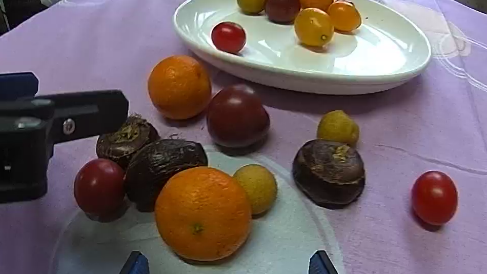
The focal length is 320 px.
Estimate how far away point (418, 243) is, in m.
0.150
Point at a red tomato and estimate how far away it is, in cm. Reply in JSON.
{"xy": [434, 198], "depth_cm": 14.6}
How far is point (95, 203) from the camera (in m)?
0.157
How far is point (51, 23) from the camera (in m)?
0.374
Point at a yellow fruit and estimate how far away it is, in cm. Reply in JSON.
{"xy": [258, 182], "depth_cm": 15.9}
